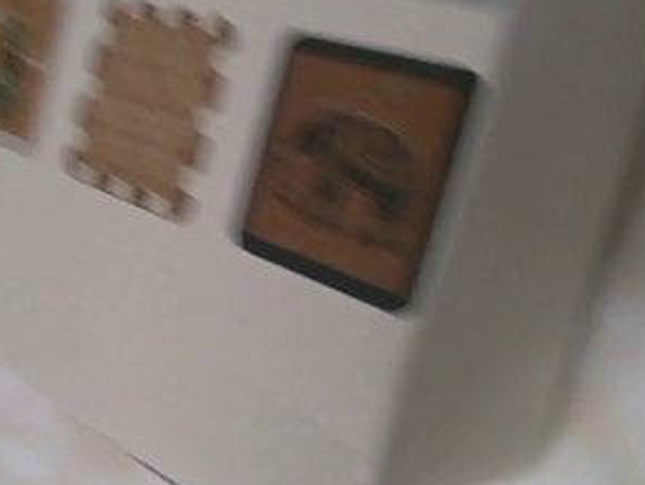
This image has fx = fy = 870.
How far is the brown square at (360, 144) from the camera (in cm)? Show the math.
Physical size ≈ 3.8 cm
Edges: (322, 281), (386, 54)
Apparent size = √((386 - 322)² + (281 - 54)²) = 236 px
Distance = focal length × physical size / apparent size = 870 × 3.8 / 236 = 14.0 cm
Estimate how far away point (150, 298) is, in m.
0.167
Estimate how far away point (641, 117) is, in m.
0.192
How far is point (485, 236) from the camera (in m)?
0.141
